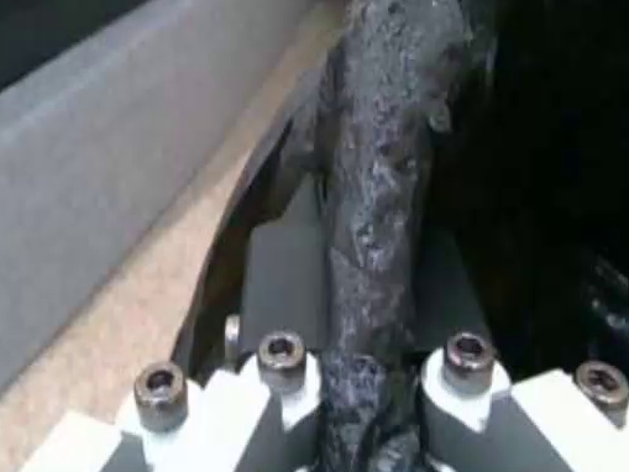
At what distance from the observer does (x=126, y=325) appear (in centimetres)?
59.9

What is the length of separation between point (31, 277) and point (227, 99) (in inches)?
13.21

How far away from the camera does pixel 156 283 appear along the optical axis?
25.12 inches

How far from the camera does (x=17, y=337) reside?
0.543 m

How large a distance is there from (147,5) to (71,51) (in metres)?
0.103

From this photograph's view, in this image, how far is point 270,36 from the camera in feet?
2.920

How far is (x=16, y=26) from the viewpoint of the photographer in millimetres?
490

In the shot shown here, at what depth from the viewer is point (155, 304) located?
24.28 inches

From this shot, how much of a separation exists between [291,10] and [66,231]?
51.9cm

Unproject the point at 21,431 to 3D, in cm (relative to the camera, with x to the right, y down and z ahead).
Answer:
(-25.4, 12.7, 51.6)

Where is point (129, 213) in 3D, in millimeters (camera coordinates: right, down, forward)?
(-201, -19, 645)

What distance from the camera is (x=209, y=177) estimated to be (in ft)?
2.491

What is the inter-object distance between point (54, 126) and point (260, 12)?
0.388 meters

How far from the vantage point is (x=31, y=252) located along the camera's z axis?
53.5 centimetres

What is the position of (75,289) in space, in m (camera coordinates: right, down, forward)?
(-0.238, 0.040, 0.594)

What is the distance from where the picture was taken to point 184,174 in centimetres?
73.0

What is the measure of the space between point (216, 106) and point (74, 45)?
0.788 feet
